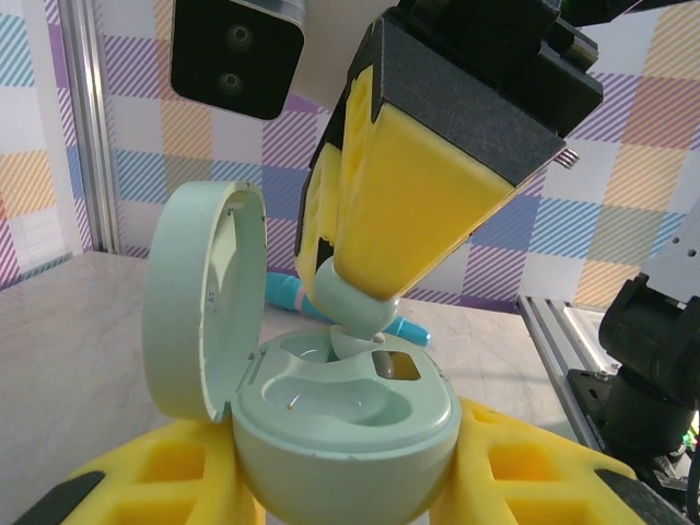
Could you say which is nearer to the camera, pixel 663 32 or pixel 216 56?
pixel 216 56

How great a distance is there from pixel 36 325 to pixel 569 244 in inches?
28.98

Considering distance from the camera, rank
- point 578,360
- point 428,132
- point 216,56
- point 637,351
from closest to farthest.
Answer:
1. point 428,132
2. point 216,56
3. point 637,351
4. point 578,360

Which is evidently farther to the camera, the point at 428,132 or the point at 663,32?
the point at 663,32

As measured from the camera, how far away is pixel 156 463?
0.220ft

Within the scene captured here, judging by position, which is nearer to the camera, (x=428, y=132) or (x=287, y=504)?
(x=287, y=504)

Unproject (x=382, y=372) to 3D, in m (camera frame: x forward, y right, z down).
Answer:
(0.083, 0.007, 0.021)

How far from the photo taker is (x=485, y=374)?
1.590 ft

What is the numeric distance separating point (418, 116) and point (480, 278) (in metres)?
0.649

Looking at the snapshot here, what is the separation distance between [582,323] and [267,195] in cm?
52.6

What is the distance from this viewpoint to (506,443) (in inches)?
2.68

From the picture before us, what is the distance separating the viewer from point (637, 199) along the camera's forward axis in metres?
0.624

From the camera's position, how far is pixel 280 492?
6.2cm

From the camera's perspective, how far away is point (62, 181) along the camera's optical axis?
694 mm

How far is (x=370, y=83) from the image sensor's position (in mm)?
105

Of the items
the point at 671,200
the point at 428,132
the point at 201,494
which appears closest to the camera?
the point at 201,494

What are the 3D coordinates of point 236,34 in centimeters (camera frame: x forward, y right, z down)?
(13.8, -3.5, -7.4)

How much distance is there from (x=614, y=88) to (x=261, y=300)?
26.02 inches

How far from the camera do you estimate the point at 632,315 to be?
0.353m

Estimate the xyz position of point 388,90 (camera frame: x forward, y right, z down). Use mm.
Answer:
(92, 10, -38)

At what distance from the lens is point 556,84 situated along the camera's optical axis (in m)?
0.121

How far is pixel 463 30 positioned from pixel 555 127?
0.130ft

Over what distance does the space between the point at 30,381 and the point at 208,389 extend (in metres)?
0.447
